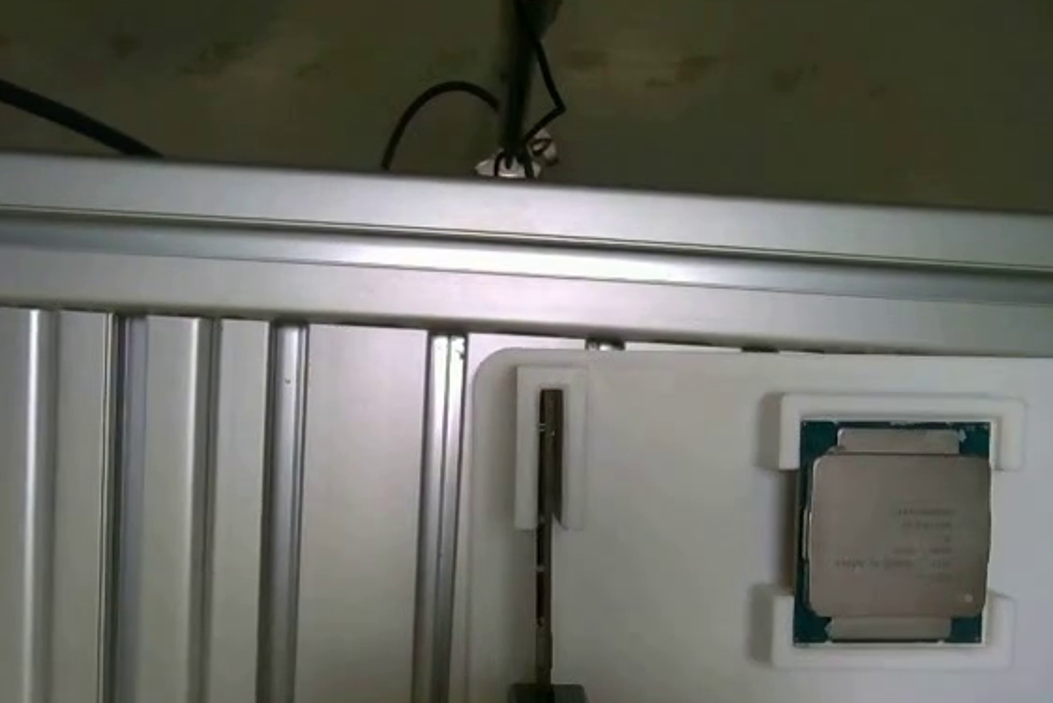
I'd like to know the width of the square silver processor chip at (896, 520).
About 1.7 inches.
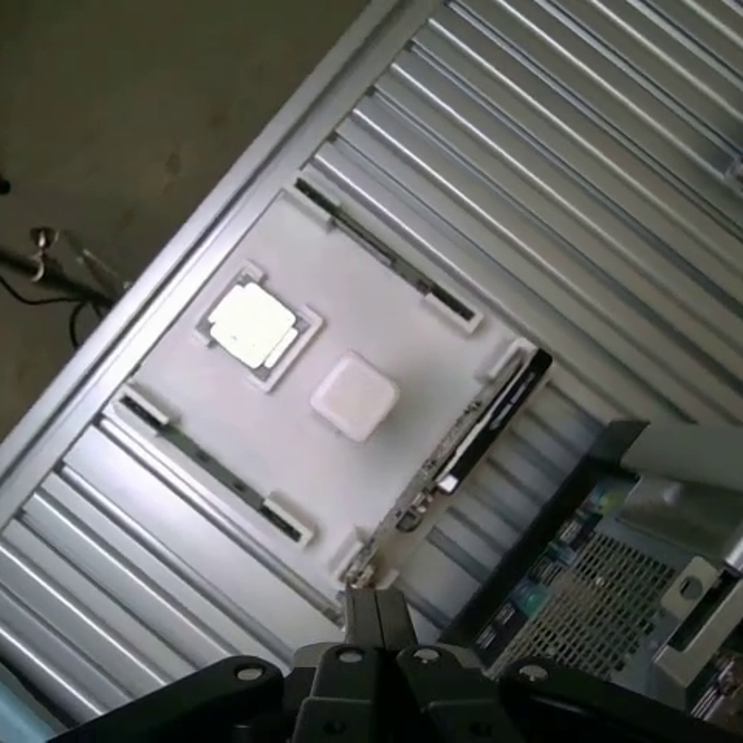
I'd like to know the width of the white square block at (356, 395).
About 1.1 inches.
